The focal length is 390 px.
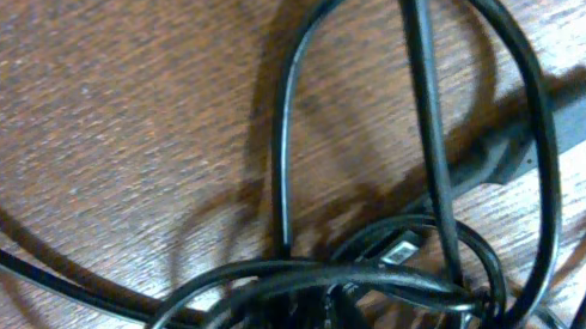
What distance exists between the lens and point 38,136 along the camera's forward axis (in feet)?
0.263

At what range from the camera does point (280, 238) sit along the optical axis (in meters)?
0.089

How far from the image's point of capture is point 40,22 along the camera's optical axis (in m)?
0.072

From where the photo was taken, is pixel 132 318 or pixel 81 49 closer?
pixel 81 49

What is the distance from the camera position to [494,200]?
90mm

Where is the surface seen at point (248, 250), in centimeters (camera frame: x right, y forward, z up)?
(-1.1, 9.3, -2.0)

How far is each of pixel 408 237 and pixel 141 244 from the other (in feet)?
0.207

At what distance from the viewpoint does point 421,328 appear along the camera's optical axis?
0.108 metres

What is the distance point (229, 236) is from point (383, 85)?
0.048 m

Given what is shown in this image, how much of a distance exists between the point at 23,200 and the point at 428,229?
0.092m

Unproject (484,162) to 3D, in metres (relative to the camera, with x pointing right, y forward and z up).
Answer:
(0.042, 0.083, 0.001)

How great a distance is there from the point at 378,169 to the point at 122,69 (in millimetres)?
56

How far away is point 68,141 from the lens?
8.0 centimetres

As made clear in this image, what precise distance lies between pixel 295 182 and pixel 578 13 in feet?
0.217

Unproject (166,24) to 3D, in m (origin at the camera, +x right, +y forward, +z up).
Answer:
(-0.023, 0.073, 0.026)

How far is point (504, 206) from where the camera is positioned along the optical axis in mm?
90

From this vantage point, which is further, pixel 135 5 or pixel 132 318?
pixel 132 318

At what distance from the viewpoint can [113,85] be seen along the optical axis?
0.252ft

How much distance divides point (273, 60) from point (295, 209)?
3.4 cm

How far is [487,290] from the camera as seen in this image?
0.102 m
